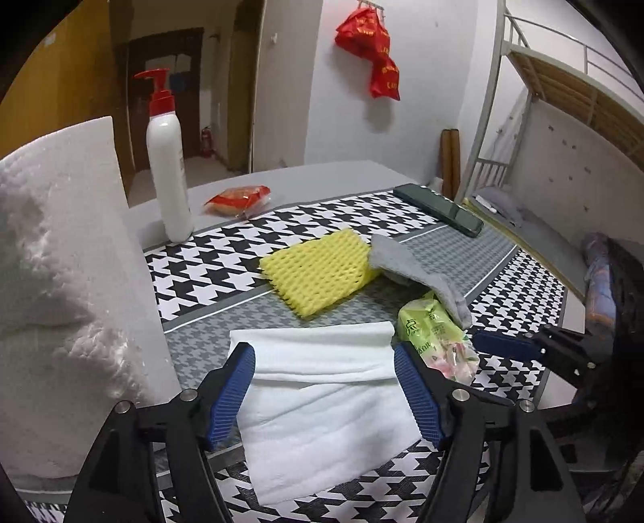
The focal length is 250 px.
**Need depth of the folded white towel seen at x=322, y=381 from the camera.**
150 millimetres

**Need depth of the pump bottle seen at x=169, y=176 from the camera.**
196 millimetres

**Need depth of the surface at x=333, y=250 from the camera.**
239 millimetres

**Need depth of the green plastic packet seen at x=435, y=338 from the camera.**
162 millimetres

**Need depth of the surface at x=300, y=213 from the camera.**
314 millimetres

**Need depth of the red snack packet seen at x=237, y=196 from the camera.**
292 millimetres

